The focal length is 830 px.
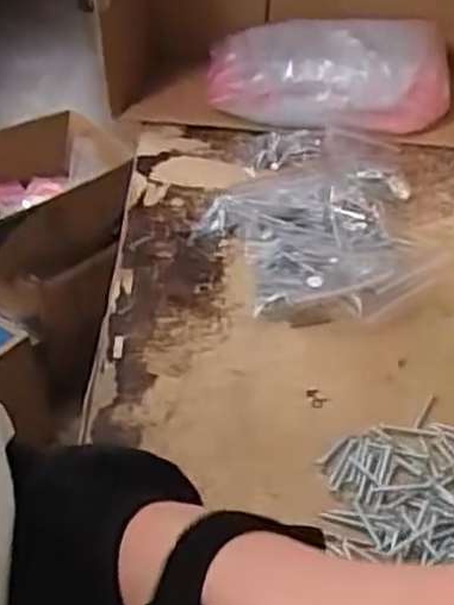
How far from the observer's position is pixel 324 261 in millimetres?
545

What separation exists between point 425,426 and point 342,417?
0.160ft

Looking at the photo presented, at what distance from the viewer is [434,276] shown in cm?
56.4

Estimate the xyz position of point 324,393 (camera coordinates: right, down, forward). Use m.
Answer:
(0.059, 0.055, 0.498)

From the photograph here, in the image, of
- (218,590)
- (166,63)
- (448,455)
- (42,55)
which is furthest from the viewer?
(42,55)

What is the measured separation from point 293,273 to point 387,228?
84 mm

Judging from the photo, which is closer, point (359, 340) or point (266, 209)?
point (359, 340)

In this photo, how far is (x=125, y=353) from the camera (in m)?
0.525

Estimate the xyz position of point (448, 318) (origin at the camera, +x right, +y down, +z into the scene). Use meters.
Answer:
(0.146, 0.011, 0.543)

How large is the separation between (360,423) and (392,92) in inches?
13.17

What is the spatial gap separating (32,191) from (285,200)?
3.375 feet

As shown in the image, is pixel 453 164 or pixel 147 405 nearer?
pixel 147 405

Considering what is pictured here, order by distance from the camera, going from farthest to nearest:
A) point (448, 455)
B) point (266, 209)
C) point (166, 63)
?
point (166, 63) → point (266, 209) → point (448, 455)

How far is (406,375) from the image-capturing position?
0.504 metres

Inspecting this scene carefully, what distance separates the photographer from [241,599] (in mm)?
237

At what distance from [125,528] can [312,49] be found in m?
0.507

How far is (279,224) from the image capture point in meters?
0.584

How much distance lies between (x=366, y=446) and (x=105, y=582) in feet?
0.670

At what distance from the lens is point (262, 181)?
64.7 cm

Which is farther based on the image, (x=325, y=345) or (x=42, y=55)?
(x=42, y=55)

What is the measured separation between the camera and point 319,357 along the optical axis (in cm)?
51.9

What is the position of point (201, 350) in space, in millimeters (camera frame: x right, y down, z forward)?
(-15, 31, 525)

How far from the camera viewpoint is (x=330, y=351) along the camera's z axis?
52.4 cm
